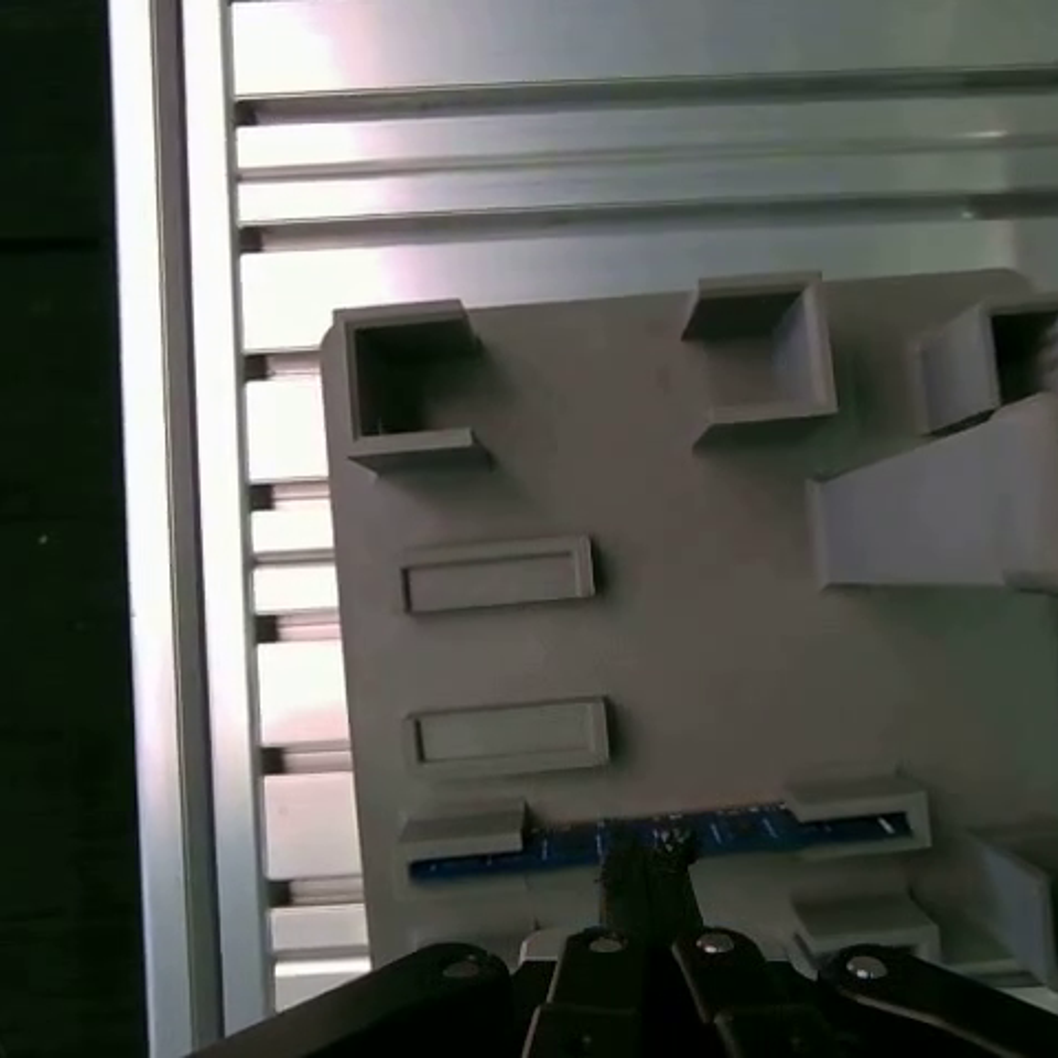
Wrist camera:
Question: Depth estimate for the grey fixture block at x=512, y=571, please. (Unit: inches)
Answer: The z-distance from the camera to the grey fixture block at x=512, y=571 is 9.8 inches.

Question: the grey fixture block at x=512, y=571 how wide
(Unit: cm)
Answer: Measured across, the grey fixture block at x=512, y=571 comes to 1.8 centimeters.

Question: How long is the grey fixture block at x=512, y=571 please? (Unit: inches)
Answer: In real life, the grey fixture block at x=512, y=571 is about 2.1 inches long.

